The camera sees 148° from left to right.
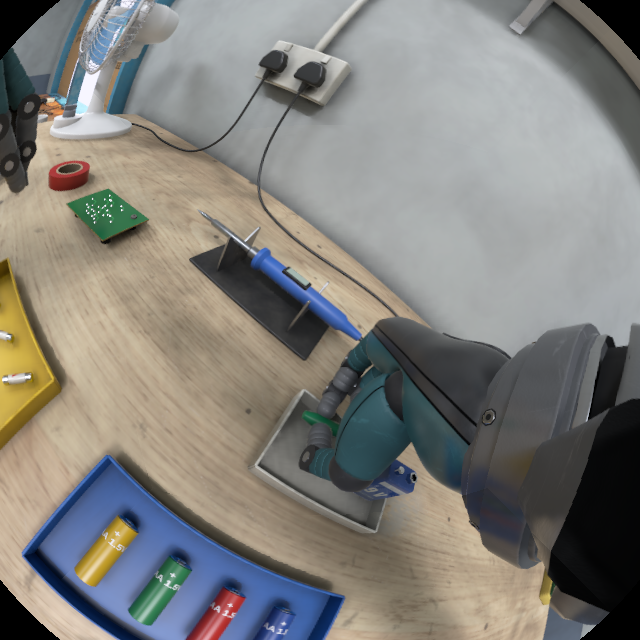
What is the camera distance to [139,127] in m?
0.363

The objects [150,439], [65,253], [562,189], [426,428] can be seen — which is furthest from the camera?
[562,189]

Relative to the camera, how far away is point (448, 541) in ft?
0.509

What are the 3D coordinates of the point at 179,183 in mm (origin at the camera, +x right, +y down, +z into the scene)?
(-212, -206, 293)

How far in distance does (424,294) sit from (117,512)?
1.573 ft

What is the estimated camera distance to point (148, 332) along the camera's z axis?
0.496 feet

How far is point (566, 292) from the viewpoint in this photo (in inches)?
11.55

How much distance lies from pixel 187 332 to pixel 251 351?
0.054 meters

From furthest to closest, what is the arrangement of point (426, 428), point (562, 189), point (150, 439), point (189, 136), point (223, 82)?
1. point (189, 136)
2. point (223, 82)
3. point (562, 189)
4. point (150, 439)
5. point (426, 428)

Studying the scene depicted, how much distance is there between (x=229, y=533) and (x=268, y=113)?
0.572 metres

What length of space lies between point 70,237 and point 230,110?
0.423 metres

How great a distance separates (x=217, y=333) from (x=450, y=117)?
436 mm

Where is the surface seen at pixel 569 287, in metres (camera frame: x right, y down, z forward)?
(0.456, -0.059, 0.287)

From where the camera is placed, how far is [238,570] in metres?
0.083

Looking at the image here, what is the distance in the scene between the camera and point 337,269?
0.362 metres

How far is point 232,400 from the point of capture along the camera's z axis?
15.9 centimetres

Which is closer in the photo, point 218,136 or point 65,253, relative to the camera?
point 65,253

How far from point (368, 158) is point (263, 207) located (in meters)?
0.191

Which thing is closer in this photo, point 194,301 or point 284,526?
point 284,526

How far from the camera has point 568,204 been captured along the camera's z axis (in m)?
0.229

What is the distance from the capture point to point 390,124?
0.298 metres

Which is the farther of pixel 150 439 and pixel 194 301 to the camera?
pixel 194 301

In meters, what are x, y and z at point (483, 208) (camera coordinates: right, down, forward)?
(0.260, -0.177, 0.308)
